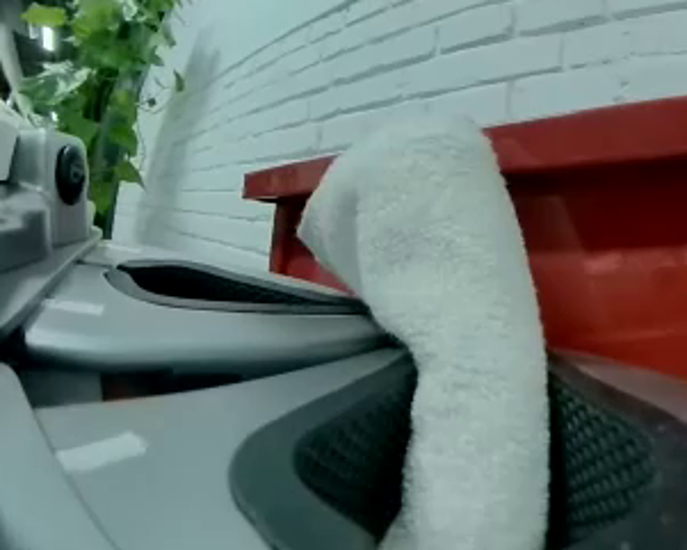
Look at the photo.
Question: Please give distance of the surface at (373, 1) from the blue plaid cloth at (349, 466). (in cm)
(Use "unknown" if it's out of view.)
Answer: unknown

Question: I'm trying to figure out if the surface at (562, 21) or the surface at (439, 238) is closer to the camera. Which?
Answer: surface at (439, 238)

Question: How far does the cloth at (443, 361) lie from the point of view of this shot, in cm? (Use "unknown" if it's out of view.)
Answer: 8.7

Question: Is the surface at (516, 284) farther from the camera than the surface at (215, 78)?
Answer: No

